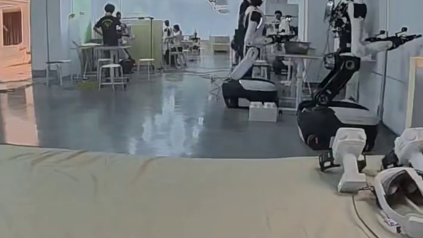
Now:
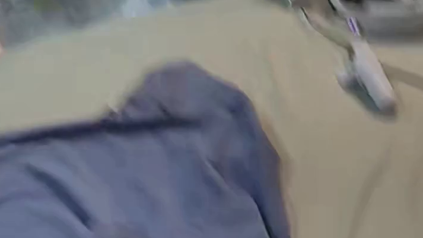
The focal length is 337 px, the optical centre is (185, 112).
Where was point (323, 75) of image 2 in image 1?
out of view
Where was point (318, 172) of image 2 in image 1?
out of view
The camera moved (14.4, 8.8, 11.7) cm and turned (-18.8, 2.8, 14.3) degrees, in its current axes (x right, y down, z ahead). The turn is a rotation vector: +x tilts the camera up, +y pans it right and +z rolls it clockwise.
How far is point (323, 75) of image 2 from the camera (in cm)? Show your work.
Same point in image 1: out of view, so can't triangulate
Estimated depth ≈ 50.2 cm
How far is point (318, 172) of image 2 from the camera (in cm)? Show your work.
Same point in image 1: out of view, so can't triangulate
Estimated depth ≈ 34.4 cm
